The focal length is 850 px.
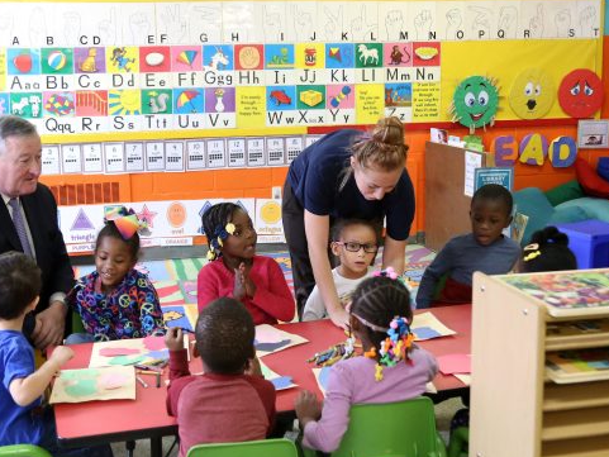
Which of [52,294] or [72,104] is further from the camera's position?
[72,104]

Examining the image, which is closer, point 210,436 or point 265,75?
point 210,436

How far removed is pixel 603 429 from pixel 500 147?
4.83 metres

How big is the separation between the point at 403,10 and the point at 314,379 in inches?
174

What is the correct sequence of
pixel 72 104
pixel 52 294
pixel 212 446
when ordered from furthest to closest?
pixel 72 104 → pixel 52 294 → pixel 212 446

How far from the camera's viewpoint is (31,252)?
3.03 m

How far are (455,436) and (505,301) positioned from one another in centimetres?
70

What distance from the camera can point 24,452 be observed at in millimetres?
2154

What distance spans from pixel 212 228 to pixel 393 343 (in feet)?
3.93

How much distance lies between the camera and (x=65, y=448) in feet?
7.64

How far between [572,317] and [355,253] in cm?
138

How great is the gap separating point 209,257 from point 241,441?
1183 millimetres

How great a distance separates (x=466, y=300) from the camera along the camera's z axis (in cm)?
338

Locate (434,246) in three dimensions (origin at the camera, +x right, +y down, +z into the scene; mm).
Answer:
(999, 136, 6517)

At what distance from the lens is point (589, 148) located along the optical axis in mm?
6815

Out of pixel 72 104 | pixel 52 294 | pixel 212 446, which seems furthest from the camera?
pixel 72 104

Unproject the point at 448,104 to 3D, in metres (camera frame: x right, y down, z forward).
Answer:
(1.09, -0.94, 6.43)

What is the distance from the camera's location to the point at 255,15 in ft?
19.6

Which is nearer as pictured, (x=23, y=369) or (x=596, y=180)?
(x=23, y=369)

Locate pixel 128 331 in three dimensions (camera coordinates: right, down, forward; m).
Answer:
(-0.64, 0.37, 3.04)

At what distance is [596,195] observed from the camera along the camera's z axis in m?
6.66

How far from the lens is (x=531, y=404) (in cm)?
184

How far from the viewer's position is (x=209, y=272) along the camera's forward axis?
3088 millimetres
